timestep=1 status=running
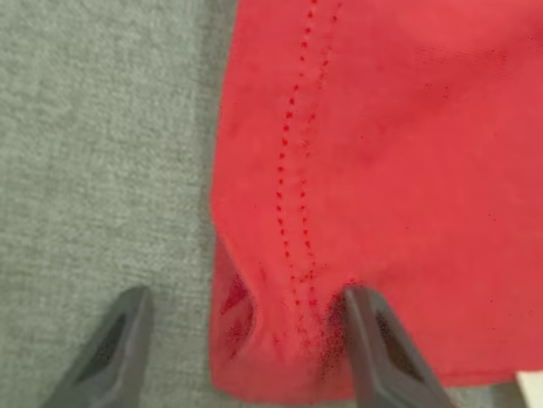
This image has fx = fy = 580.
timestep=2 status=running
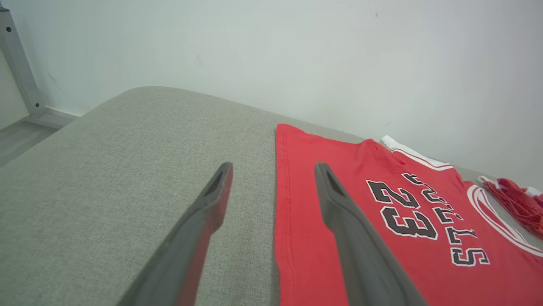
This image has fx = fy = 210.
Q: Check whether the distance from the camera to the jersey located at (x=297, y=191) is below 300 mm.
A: Yep.
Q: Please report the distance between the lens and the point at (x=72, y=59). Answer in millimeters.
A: Roughly 537 mm.
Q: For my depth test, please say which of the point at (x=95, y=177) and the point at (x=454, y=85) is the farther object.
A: The point at (x=454, y=85) is farther.
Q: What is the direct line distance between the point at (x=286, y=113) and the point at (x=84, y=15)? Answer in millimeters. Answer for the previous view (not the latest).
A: Somewhere around 38 mm.
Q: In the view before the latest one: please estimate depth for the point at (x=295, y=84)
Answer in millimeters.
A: 105 mm.
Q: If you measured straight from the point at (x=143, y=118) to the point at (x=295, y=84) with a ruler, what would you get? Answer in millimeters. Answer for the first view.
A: roughly 28 mm
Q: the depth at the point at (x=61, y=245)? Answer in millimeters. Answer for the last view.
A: Looks like 154 mm.
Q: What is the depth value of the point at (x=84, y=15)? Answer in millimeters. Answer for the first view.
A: That's 95 mm.
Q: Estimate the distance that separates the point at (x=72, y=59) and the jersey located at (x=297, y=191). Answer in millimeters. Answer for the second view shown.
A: Close to 699 mm.
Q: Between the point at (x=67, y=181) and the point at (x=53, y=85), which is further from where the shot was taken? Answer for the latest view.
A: The point at (x=53, y=85) is the farther one.
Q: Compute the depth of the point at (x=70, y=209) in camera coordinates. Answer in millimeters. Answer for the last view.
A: The depth is 176 mm.
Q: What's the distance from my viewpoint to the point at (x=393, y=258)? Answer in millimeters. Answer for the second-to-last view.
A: Estimated at 104 mm.
